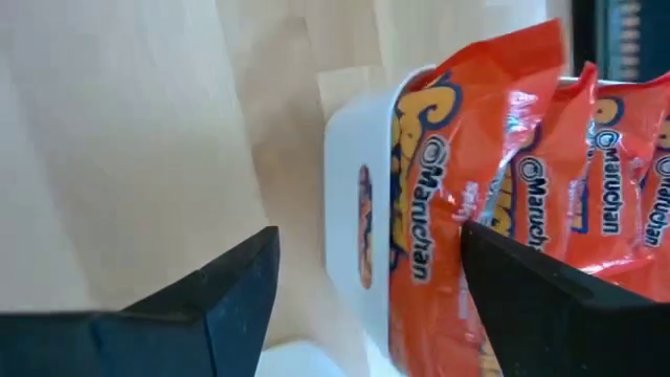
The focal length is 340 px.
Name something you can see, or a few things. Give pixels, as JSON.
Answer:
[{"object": "white tray", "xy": [348, 178]}]

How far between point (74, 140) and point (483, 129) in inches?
6.71

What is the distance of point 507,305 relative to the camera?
0.265 ft

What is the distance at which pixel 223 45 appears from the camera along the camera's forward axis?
0.176 metres

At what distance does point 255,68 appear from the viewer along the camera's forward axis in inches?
7.22

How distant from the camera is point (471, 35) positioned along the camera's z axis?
242mm

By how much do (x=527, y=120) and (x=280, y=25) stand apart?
13.9 centimetres

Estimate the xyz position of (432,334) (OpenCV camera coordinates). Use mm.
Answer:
(30, 45, 105)

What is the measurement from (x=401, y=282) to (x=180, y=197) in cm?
12.2

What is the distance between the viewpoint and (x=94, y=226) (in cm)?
16.0

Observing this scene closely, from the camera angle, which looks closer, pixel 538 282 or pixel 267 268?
pixel 538 282

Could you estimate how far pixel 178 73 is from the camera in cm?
16.8

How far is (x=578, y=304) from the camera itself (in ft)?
0.195

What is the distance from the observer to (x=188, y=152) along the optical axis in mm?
174

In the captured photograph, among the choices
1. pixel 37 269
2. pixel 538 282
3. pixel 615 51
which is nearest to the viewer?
pixel 538 282

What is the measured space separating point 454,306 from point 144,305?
83mm

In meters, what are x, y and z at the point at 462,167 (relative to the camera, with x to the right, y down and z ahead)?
(0.037, -0.006, 0.100)
